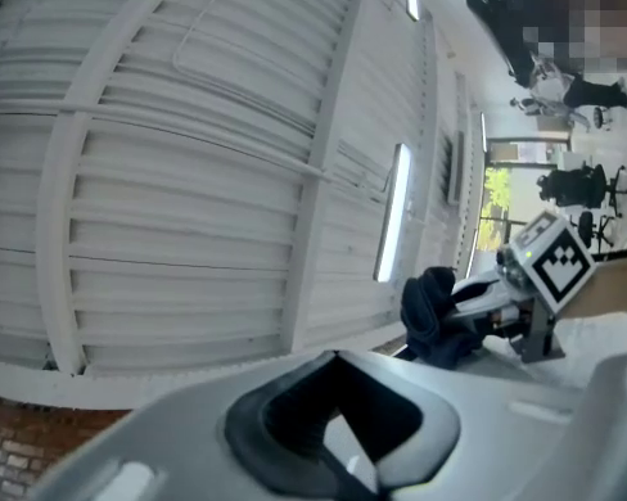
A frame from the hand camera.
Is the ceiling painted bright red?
No, it's white

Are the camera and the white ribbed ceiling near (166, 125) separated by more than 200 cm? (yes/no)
no

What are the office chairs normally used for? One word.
Sitting

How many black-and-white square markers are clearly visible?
Just one

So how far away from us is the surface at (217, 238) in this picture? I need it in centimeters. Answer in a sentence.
In camera coordinates, the surface at (217, 238) has a depth of 105.3 cm.

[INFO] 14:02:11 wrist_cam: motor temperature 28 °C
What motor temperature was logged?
The logged motor temperature was 28 °C.

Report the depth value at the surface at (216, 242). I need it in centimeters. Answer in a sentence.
Relative to the camera, the surface at (216, 242) sits at a depth of 105.1 cm.

